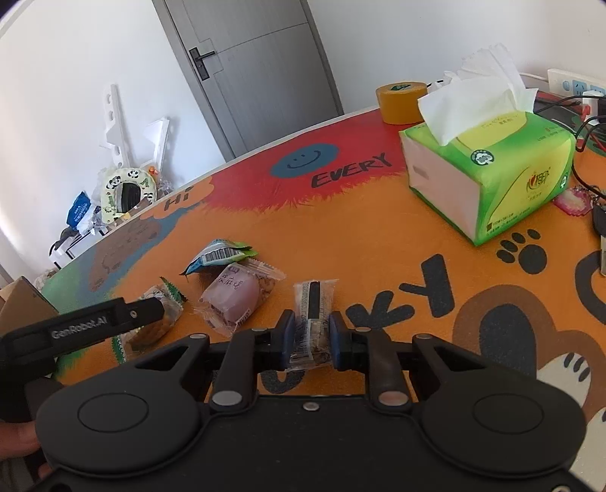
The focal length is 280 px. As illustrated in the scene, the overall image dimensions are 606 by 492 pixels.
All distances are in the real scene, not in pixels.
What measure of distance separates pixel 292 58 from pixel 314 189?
1638 mm

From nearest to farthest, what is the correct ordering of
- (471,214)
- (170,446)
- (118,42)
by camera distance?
(170,446) → (471,214) → (118,42)

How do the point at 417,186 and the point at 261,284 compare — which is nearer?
the point at 261,284

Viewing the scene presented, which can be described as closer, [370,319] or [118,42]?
[370,319]

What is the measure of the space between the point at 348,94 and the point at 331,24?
1.526 ft

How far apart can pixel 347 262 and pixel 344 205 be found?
0.073 metres

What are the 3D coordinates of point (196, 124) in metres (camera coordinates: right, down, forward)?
(-0.717, -0.791, 1.555)

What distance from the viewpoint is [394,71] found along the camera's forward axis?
945 millimetres

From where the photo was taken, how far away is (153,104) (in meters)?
1.384

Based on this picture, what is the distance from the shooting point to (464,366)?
0.072 m

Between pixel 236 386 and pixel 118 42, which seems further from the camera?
pixel 118 42

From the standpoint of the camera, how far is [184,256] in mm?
284

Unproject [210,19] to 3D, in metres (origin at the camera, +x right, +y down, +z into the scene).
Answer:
(-0.593, -1.365, 1.183)

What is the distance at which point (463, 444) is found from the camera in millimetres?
38

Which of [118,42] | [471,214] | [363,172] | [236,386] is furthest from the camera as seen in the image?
[118,42]

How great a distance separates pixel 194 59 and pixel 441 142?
1.749m

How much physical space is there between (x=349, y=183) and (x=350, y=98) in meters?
1.501

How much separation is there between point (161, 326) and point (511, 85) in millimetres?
341

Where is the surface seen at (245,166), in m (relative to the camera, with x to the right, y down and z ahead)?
(-0.101, -0.128, 0.415)

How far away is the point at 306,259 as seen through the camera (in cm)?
22.1

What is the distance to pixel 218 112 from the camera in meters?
1.556

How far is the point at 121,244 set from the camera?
380 mm

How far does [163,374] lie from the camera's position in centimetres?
6.2
